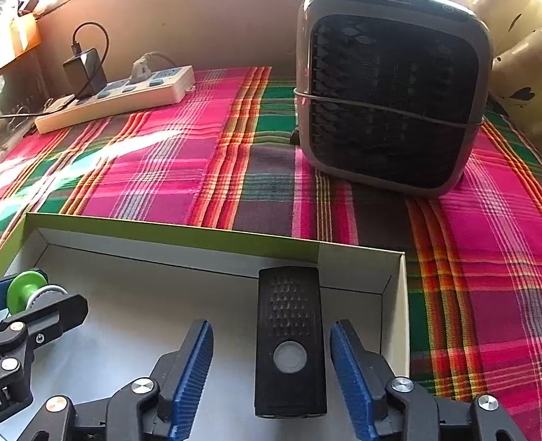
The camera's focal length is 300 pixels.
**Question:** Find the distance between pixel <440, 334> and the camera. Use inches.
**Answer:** 5 in

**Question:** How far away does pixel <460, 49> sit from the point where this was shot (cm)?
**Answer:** 11 cm

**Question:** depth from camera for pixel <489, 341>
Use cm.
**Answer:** 12 cm

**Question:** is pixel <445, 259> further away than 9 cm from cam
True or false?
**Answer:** true

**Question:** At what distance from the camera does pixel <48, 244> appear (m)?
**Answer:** 0.19 m

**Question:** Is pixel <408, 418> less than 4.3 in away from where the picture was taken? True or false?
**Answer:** true

